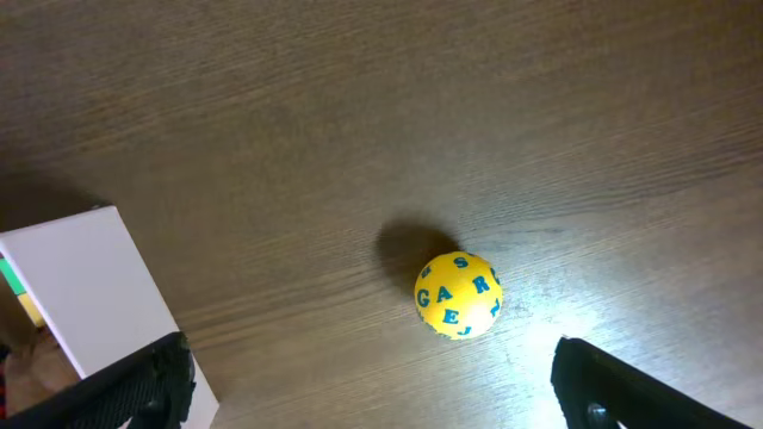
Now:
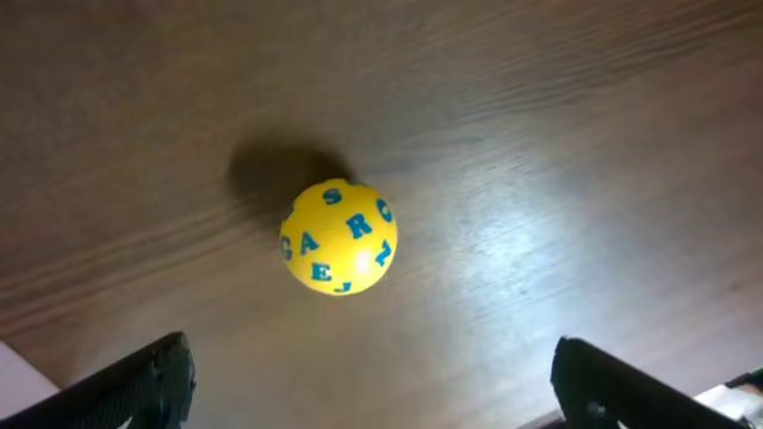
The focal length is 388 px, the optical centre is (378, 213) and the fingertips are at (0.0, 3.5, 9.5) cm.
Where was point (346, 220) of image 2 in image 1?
[472, 279]
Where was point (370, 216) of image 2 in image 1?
[488, 278]
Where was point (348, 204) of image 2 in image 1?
[473, 268]
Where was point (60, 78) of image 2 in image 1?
[285, 172]
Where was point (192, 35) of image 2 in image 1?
[370, 149]
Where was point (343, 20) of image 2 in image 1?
[468, 144]
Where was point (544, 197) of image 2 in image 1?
[610, 280]
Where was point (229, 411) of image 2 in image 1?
out of view
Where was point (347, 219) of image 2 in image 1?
[473, 279]
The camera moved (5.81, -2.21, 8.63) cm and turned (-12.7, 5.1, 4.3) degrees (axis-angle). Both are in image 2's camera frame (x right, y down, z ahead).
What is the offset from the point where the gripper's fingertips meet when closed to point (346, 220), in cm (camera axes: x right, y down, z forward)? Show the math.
Same point in image 1: (472, 279)
Lens distortion: small
Corrected for the turn = (472, 279) rotated by (12.7, -5.1, -4.3) degrees = (437, 186)
Disparity in x = 437 - 346 = 91 px
Pixels from centre = 437 - 378 = 59 px
Depth = (focal length * move right - pixels from centre * move ahead) / disparity = (388 * 5.81 - 59 * 8.63) / 91 = (2254.28 - 509.17) / 91 = 1745.11 / 91 = 19.2 cm
Right of the camera = (x - centre x) * depth / focal length = (346 - 378) * 19.2 / 388 = -1.6 cm
Down from the camera = (y - centre y) * depth / focal length = (220 - 213) * 19.2 / 388 = 0.3 cm
From the fingertips = (right, down, depth) - fingertips = (-1.6, 0.3, 19.2) - (0.0, 3.5, 9.5) = (-1.6, -3.2, 9.7) cm
If I closed now, would that point be between the fingertips? no
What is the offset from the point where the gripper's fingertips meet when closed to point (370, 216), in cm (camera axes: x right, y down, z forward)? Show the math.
Same point in image 1: (488, 278)
Lens distortion: small
Corrected for the turn = (488, 278) rotated by (12.7, -5.1, -4.3) degrees = (452, 184)
Disparity in x = 452 - 370 = 82 px
Pixels from centre = 452 - 378 = 74 px
Depth = (focal length * move right - pixels from centre * move ahead) / disparity = (388 * 5.81 - 74 * 8.63) / 82 = (2254.28 - 638.62) / 82 = 1615.66 / 82 = 19.7 cm
Right of the camera = (x - centre x) * depth / focal length = (370 - 378) * 19.7 / 388 = -0.4 cm
Down from the camera = (y - centre y) * depth / focal length = (216 - 213) * 19.7 / 388 = 0.2 cm
From the fingertips = (right, down, depth) - fingertips = (-0.4, 0.2, 19.7) - (0.0, 3.5, 9.5) = (-0.4, -3.3, 10.2) cm
If I closed now, would that point be between the fingertips? no
